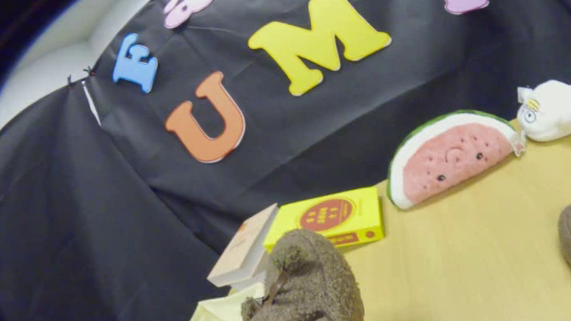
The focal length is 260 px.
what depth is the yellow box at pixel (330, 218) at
Estimated at 54.0cm.
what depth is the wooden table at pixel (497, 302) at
Estimated at 17.7cm.
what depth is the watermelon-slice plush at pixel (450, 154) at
Estimated at 42.3cm.
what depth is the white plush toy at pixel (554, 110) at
Estimated at 29.5cm.
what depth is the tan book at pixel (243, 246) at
Estimated at 63.9cm.
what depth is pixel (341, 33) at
Estimated at 69.1cm.
